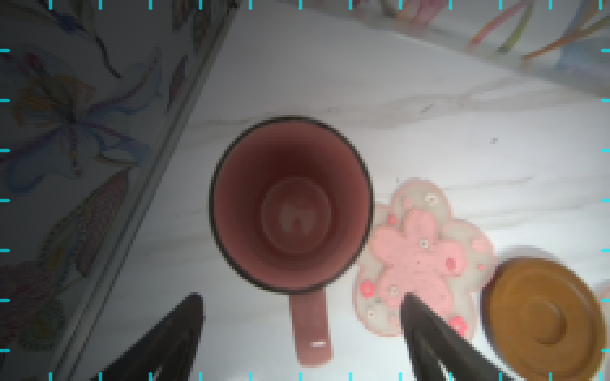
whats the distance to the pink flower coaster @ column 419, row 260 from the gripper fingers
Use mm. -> approx. 181 mm
